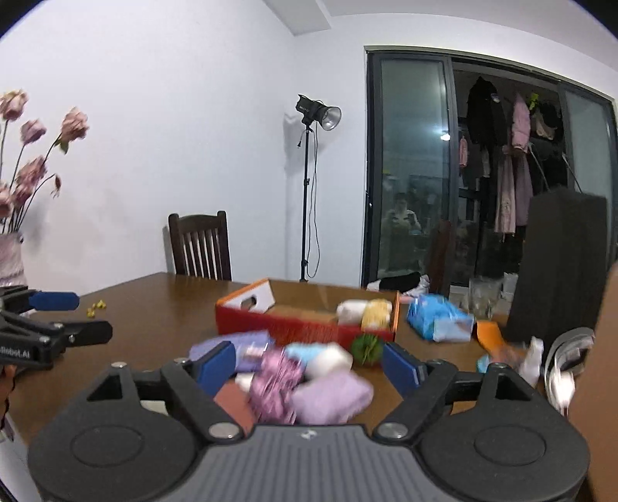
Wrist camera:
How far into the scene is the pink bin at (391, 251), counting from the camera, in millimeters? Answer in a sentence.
This photo doesn't show any pink bin.
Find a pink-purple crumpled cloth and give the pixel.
(274, 381)
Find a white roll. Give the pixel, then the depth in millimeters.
(328, 360), 357 millimeters
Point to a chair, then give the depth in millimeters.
(200, 244), 1194 millimeters
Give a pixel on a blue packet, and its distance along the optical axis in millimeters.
(440, 320), 511 millimeters
